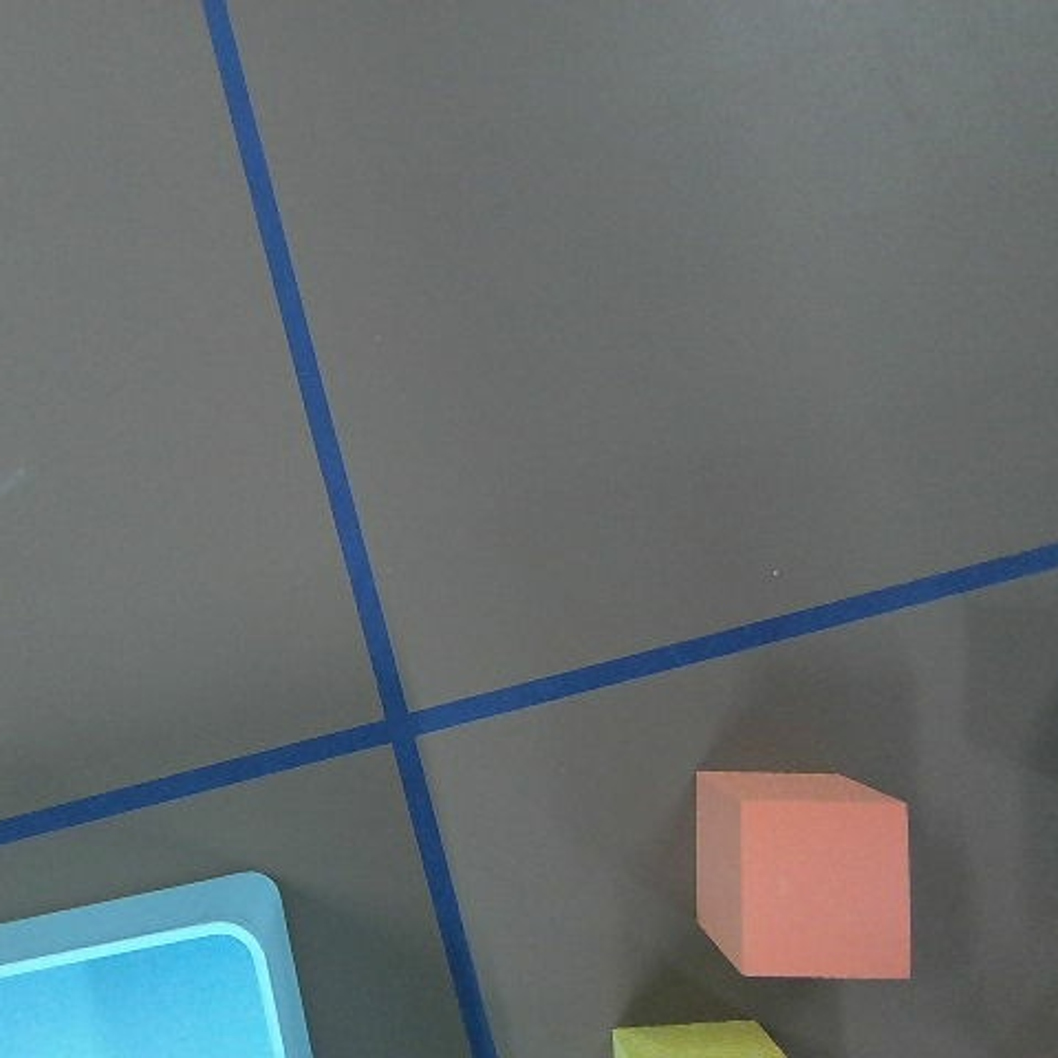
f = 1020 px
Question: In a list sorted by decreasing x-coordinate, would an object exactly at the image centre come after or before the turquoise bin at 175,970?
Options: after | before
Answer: before

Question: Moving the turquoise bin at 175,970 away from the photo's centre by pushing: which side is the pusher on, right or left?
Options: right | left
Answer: right

